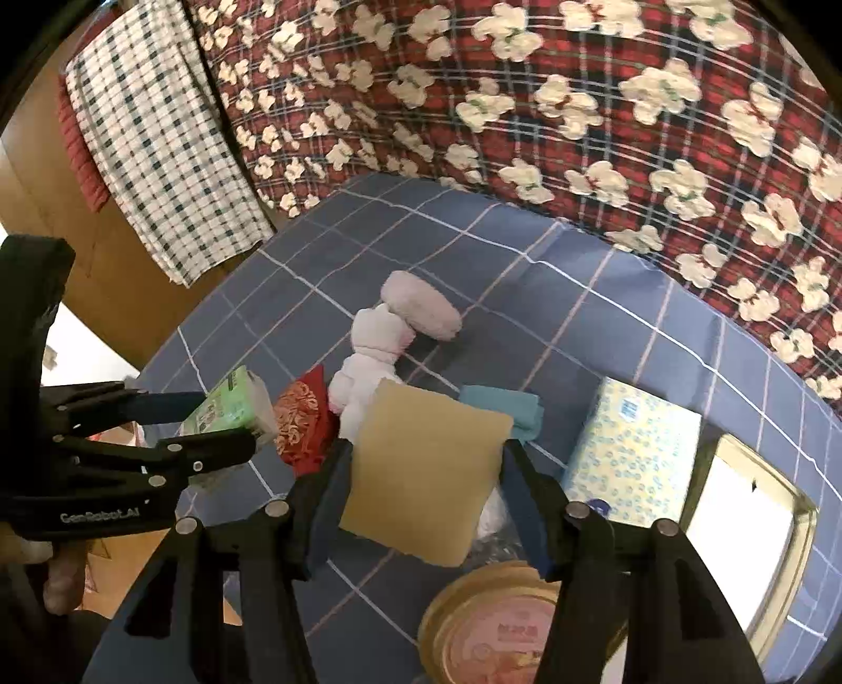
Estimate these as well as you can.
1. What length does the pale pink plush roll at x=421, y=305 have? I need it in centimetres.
I'd guess 7.9 centimetres.
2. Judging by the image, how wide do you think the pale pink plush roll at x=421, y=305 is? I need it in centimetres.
It measures about 3.9 centimetres.
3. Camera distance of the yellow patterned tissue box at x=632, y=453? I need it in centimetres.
17.8 centimetres.
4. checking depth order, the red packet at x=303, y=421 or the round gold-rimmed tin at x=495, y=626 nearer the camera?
It looks like the round gold-rimmed tin is nearer.
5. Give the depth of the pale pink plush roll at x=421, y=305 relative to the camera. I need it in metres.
About 0.264 metres.
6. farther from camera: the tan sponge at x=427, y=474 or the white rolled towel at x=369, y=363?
the white rolled towel
